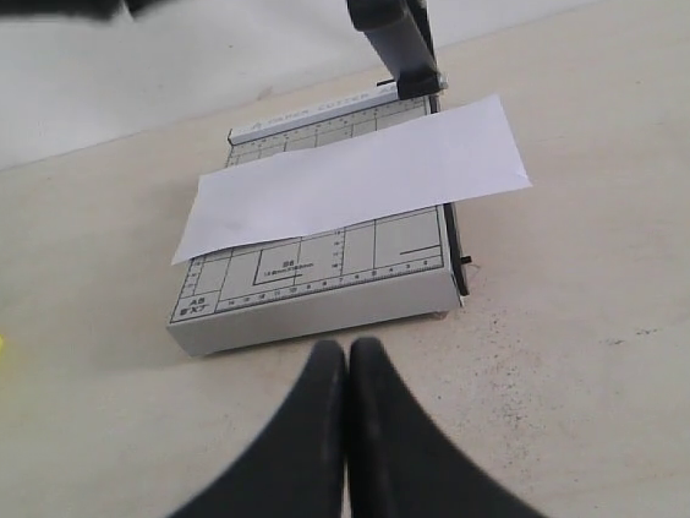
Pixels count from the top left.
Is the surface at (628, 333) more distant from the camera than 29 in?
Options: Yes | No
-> No
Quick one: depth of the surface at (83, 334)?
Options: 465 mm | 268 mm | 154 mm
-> 465 mm
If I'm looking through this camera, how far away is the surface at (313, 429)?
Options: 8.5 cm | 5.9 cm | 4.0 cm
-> 8.5 cm
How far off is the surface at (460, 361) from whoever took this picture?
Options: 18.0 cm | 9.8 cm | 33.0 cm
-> 33.0 cm
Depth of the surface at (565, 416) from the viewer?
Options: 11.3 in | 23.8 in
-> 11.3 in
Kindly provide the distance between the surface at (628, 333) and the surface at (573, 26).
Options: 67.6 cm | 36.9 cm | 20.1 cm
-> 36.9 cm
